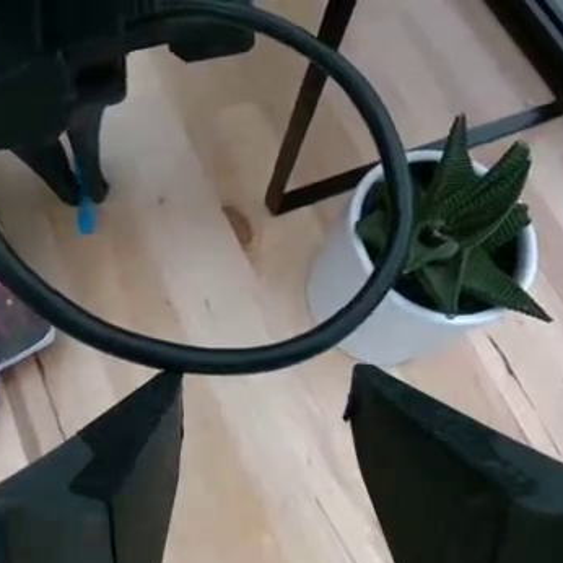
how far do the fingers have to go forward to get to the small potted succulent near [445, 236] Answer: 84 millimetres
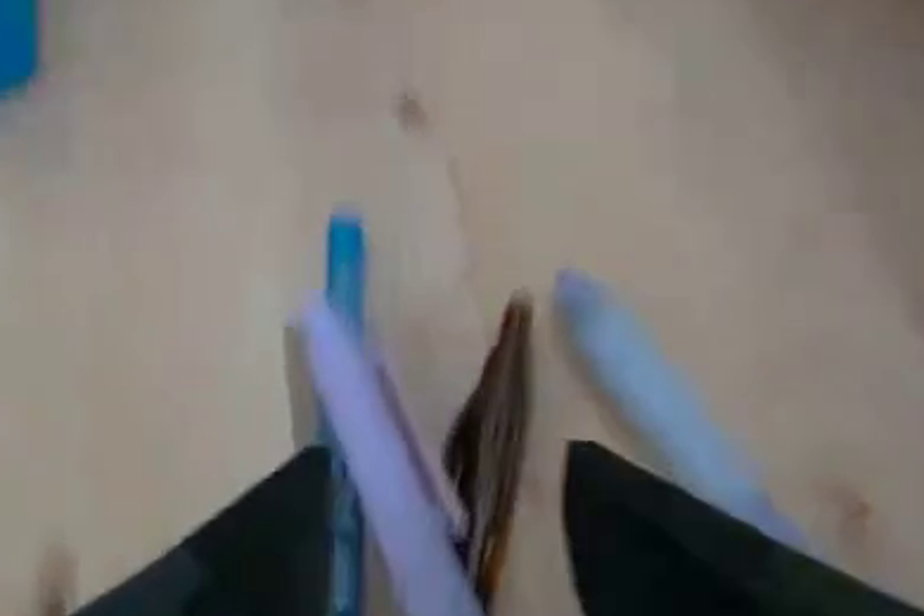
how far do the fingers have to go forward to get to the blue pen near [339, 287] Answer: 71 millimetres
